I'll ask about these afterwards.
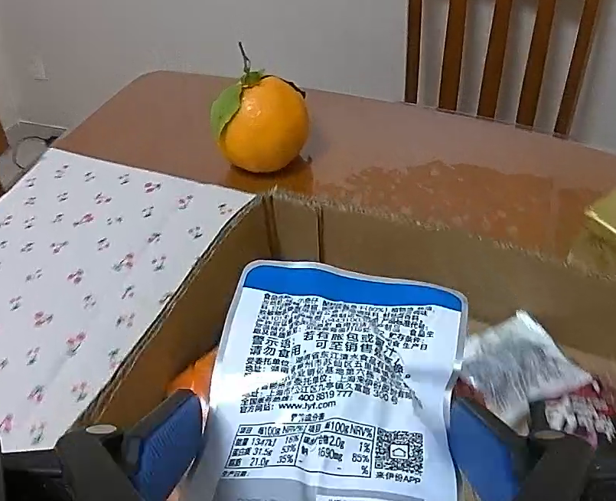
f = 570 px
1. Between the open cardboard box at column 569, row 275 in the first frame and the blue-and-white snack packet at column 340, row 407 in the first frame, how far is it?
0.214 meters.
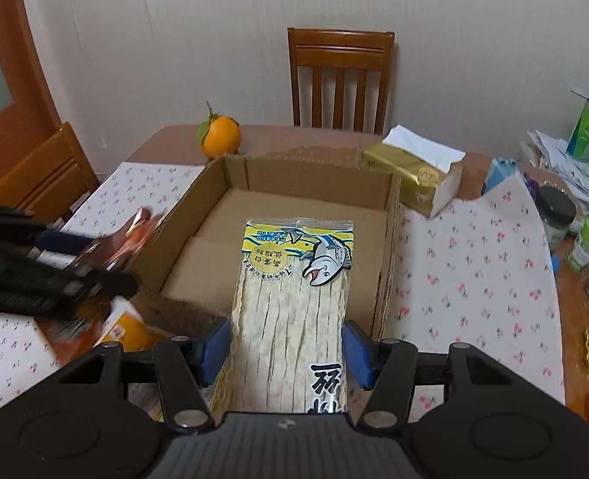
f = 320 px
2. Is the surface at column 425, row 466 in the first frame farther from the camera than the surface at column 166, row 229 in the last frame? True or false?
False.
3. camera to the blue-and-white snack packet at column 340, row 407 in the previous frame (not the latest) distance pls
0.138 meters.
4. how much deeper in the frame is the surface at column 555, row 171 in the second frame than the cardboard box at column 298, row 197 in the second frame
0.266 meters.
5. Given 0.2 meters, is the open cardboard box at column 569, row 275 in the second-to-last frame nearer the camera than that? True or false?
False.
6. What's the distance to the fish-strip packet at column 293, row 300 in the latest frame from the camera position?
0.149 meters.
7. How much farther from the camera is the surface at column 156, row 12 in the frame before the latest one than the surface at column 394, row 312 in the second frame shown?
1.054 meters.
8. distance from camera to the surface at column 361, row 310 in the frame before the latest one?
0.160 meters.
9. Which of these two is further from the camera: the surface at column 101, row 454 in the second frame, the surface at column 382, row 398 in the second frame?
The surface at column 382, row 398 in the second frame.
